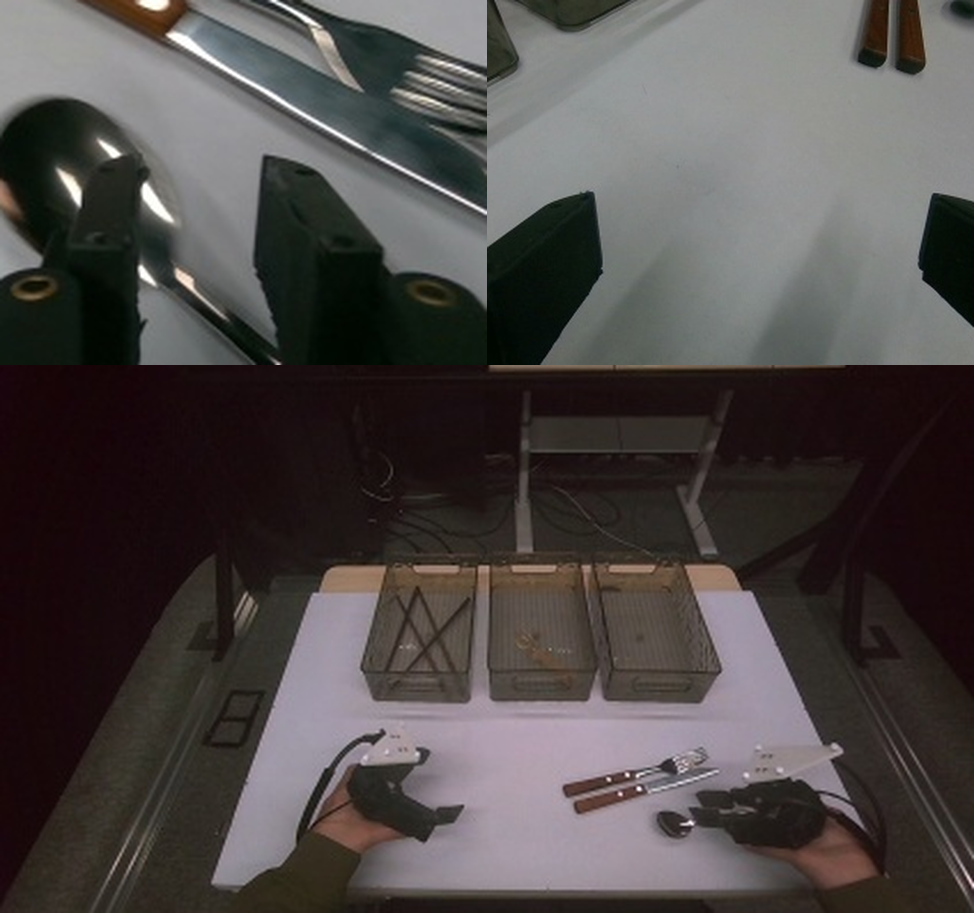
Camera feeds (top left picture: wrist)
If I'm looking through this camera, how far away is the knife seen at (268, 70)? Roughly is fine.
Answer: approx. 15 cm
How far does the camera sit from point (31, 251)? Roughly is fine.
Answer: approx. 12 cm
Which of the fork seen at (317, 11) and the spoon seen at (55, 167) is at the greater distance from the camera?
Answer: the fork
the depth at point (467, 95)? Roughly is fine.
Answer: approx. 15 cm
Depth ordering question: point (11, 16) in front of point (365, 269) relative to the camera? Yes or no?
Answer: no
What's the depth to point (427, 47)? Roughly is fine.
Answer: approx. 15 cm
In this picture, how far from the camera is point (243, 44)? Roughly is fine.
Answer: approx. 15 cm
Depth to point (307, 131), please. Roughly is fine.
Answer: approx. 14 cm
